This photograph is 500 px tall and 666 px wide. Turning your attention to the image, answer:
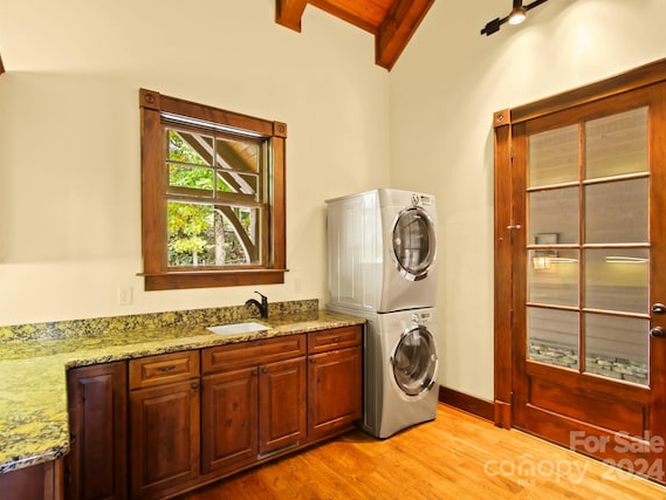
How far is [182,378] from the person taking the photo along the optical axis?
199cm

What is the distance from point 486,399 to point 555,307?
96 cm

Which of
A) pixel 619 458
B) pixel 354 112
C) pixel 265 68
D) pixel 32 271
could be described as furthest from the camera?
pixel 354 112

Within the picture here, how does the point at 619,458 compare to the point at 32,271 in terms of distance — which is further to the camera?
the point at 619,458

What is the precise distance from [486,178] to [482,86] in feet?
2.53

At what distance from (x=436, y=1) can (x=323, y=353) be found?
3.29m

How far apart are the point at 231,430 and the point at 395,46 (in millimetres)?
3690

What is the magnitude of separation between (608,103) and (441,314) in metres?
1.97

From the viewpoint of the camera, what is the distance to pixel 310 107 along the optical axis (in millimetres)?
3287

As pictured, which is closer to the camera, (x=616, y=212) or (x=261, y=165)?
(x=616, y=212)

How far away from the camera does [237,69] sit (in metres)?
2.85

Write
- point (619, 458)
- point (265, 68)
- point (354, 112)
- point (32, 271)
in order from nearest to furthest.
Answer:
point (32, 271) → point (619, 458) → point (265, 68) → point (354, 112)

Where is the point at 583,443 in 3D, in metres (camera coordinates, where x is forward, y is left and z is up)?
(2.59, -1.68, -1.30)

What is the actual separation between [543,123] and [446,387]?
7.57 ft

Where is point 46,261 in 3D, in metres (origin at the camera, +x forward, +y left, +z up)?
(2.10, 1.68, -0.07)

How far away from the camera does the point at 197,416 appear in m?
2.04

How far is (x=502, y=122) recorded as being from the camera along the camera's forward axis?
2980 millimetres

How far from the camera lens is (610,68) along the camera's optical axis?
8.08ft

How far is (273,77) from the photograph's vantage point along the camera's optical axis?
3.05 metres

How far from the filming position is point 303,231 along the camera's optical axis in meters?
3.23

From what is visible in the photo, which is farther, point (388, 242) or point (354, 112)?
point (354, 112)

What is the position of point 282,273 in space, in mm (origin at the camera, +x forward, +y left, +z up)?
(3093, 426, -196)

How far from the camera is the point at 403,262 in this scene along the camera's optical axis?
2.84 m
